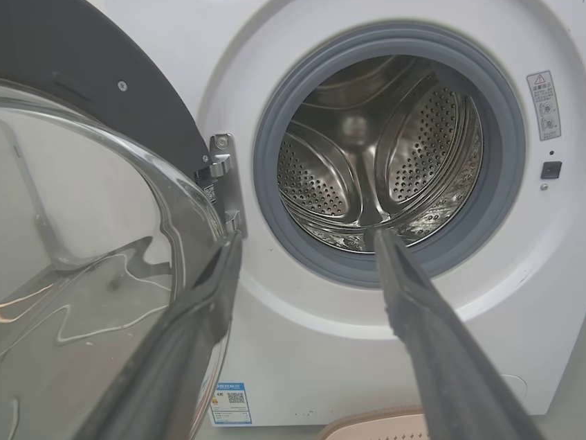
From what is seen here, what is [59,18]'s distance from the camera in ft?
0.77

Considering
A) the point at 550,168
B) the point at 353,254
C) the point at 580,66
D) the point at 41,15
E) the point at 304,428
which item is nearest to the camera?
the point at 41,15

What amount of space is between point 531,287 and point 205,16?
535 mm

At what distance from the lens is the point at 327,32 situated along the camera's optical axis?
0.37 meters

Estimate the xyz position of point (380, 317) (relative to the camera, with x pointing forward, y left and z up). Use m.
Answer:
(0.515, -0.133, -0.150)

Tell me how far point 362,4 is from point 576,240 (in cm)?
40.1

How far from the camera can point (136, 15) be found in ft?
1.18

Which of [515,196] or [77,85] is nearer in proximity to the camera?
[77,85]

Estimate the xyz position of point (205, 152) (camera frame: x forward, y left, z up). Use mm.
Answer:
(382, 96, 74)

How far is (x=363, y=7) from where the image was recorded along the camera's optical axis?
354mm

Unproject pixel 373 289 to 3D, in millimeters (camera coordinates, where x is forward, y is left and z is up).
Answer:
(486, -115, -100)

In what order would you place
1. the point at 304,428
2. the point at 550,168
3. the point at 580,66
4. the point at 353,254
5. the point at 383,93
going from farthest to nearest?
the point at 383,93 > the point at 304,428 > the point at 353,254 > the point at 550,168 > the point at 580,66

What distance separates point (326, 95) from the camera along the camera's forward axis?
0.72 meters

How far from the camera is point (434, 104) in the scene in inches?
28.01

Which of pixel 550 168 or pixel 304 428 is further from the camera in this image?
pixel 304 428

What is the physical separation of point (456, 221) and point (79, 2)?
48.2 cm

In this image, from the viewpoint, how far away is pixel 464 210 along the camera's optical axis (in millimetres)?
476

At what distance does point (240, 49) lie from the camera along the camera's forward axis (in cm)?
38.7

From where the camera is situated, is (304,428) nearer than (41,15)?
No

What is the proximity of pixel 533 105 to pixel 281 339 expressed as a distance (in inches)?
18.24

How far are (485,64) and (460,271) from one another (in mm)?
275

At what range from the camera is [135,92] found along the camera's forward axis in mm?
291

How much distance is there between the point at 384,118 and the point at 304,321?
49.4 cm
